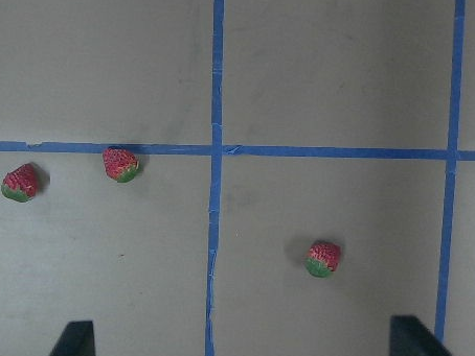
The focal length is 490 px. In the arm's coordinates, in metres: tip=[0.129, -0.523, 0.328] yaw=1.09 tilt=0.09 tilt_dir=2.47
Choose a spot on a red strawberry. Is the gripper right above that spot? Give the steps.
Red strawberry: at (120, 162)
Where the gripper would land: (213, 208)
Offset right in the picture: about -0.087 m
Offset up in the picture: about 0.050 m
Picture right, in the arm's axes = (cos(yaw), sin(yaw)) = (cos(1.09), sin(1.09)) = (0.462, 0.887)
Picture up, in the arm's axes = (-sin(yaw), cos(yaw)) = (-0.887, 0.462)
Move = offset right * picture right + offset up * picture up = -0.087 * (0.462, 0.887) + 0.050 * (-0.887, 0.462) = (-0.085, -0.054) m
New position = tip + move = (0.129, -0.523) + (-0.085, -0.054) = (0.044, -0.577) m
Distance to move = sqrt((-0.085)^2 + (-0.054)^2) = 0.101 m
Lined up (within 0.02 m)? 0.101 >= 0.02, so no
